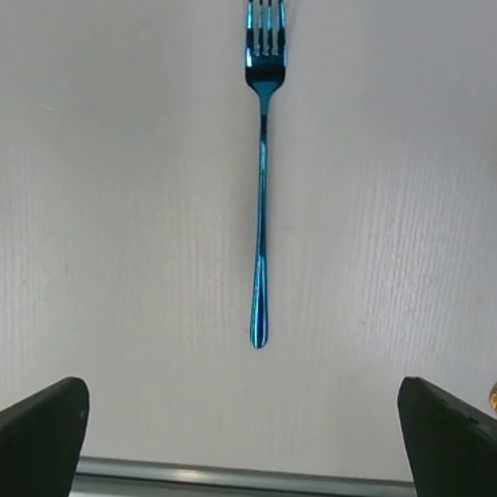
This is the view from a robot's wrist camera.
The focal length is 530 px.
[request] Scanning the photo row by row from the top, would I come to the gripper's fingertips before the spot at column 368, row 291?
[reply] no
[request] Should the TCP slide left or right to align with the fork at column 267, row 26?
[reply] right
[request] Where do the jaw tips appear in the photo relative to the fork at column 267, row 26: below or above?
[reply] below
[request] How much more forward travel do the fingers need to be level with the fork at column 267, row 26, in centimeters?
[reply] 23.7 cm
